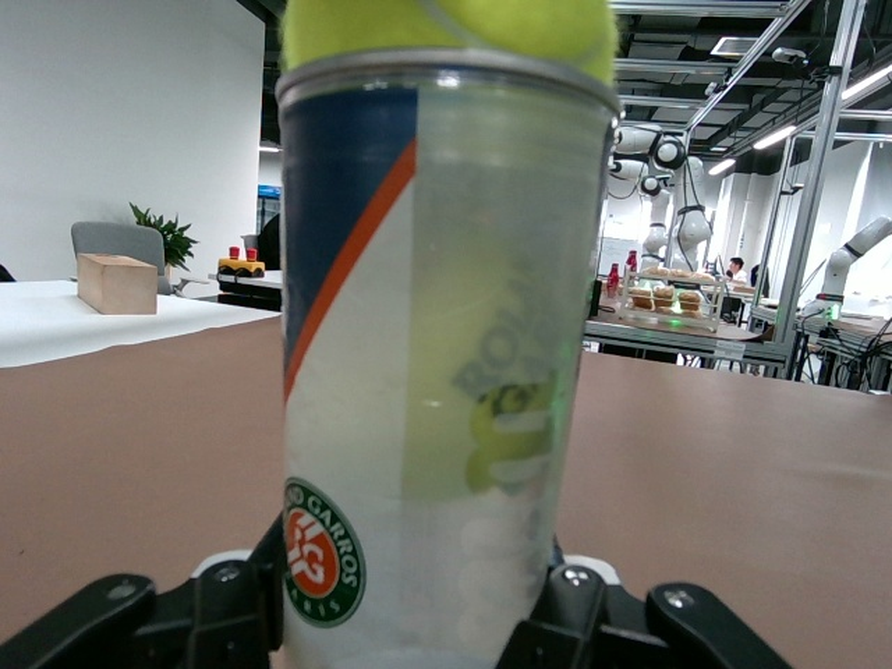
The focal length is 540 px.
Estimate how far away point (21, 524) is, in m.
0.301
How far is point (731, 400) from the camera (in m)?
0.785
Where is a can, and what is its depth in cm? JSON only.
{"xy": [443, 167], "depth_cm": 8.9}
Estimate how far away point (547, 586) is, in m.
0.113
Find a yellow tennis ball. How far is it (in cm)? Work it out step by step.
Location: (572, 31)
Opposite edges: (283, 41), (616, 41)
Size in pixels = 616 - 283 = 333 px
Real size ≈ 6.0 cm
Distance from the camera = focal length * real size / size in pixels = 540 * 6.0 / 333 = 9.7 cm
